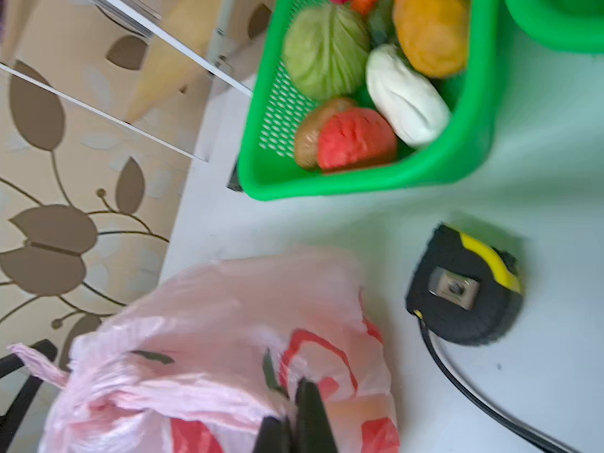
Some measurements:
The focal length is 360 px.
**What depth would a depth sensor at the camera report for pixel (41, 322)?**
around 25.0 inches

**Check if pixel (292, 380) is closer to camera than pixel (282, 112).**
yes

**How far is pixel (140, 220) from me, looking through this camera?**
around 29.7 inches

